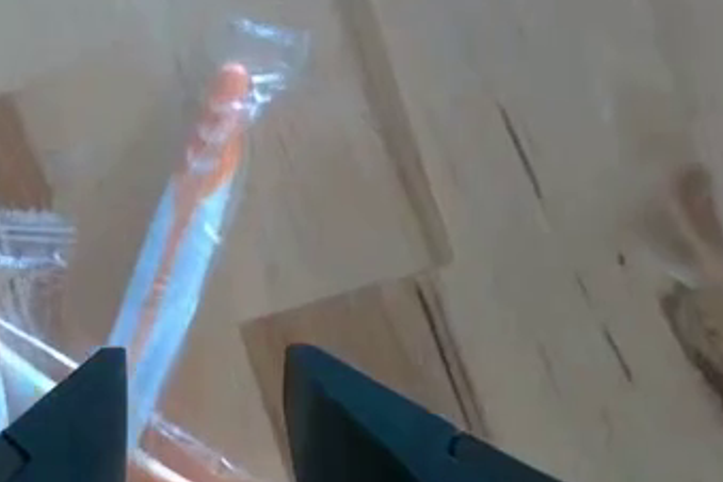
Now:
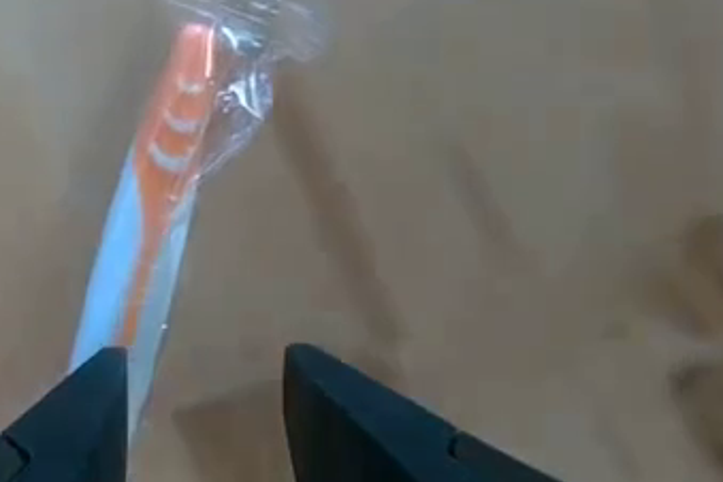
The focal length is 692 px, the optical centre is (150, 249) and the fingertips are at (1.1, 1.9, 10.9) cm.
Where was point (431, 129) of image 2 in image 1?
[483, 83]
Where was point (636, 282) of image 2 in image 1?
[635, 216]
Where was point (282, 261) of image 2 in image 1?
[353, 193]
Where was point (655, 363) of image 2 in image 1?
[648, 285]
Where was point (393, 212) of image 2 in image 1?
[449, 152]
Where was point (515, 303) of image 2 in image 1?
[541, 233]
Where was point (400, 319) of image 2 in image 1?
[448, 247]
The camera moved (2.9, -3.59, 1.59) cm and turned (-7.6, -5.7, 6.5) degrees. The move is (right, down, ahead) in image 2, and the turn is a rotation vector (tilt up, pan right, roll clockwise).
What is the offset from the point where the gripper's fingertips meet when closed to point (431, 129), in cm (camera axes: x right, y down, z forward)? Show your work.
In image 1: (483, 83)
Lens distortion: small
Without the rotation = (483, 83) rotated by (7.6, 5.7, -6.5) degrees = (562, -76)
Disparity in y = -76 − 129 = -205 px
Pixels from centre = -76 − 249 = -325 px
Depth = (focal length × move down − pixels from centre × move ahead) / disparity = (692 × (-3.59) − (-325) × 1.59) / (-205) = (-2484.28 − (-516.75)) / (-205) = -1967.53 / (-205) = 9.6 cm
Right of the camera = (x − centre x) × depth / focal length = (431 − 150) × 9.6 / 692 = 3.9 cm
Down from the camera = (y − centre y) × depth / focal length = (129 − 249) × 9.6 / 692 = -1.7 cm
From the fingertips = (right, down, depth) − fingertips = (3.9, -1.7, 9.6) − (1.1, 1.9, 10.9) = (2.8, -3.6, -1.3) cm
If I closed now, would that point be between the fingertips? no
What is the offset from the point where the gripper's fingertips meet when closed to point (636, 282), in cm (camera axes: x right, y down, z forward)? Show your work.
In image 1: (635, 216)
Lens distortion: small
Without the rotation = (635, 216) rotated by (7.6, 5.7, -6.5) degrees = (745, 51)
Disparity in y = 51 − 282 = -231 px
Pixels from centre = 51 − 249 = -198 px
Depth = (focal length × move down − pixels from centre × move ahead) / disparity = (692 × (-3.59) − (-198) × 1.59) / (-231) = (-2484.28 − (-314.82)) / (-231) = -2169.46 / (-231) = 9.4 cm
Right of the camera = (x − centre x) × depth / focal length = (636 − 150) × 9.4 / 692 = 6.6 cm
Down from the camera = (y − centre y) × depth / focal length = (282 − 249) × 9.4 / 692 = 0.4 cm
From the fingertips = (right, down, depth) − fingertips = (6.6, 0.4, 9.4) − (1.1, 1.9, 10.9) = (5.5, -1.5, -1.5) cm
If I closed now, would that point be between the fingertips? no
